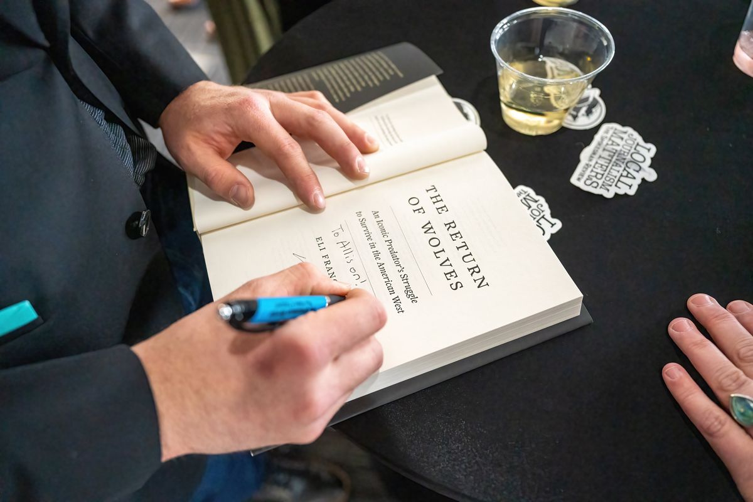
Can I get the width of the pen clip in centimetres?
0.5 cm
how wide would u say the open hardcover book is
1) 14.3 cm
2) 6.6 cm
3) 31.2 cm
3
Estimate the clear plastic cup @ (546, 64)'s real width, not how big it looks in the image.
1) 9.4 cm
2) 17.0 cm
1
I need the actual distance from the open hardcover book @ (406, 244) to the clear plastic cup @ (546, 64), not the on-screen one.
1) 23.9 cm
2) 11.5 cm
1
